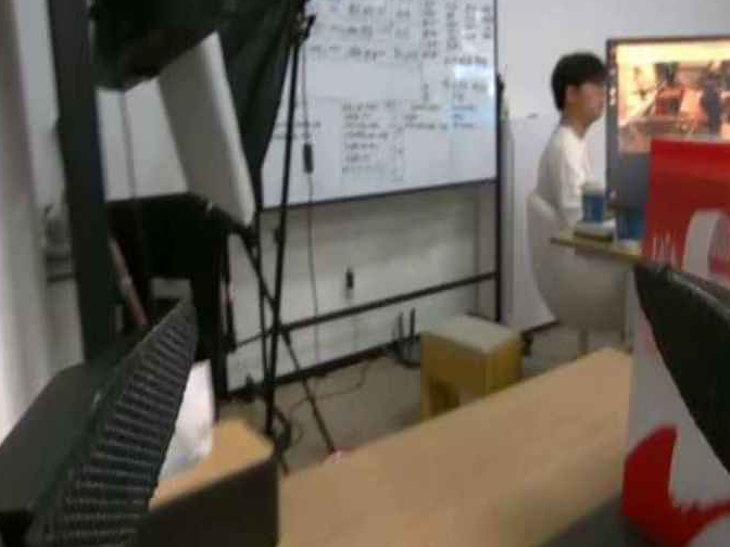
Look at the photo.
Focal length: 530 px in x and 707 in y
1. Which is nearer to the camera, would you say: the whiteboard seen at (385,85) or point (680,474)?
point (680,474)
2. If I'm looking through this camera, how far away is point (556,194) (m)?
2.252 meters
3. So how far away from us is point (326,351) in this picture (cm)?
296.4 centimeters
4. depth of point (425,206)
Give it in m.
3.195 meters
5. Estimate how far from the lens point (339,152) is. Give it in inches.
101.4 inches
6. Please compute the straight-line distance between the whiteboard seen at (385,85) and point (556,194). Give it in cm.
94.6 centimeters
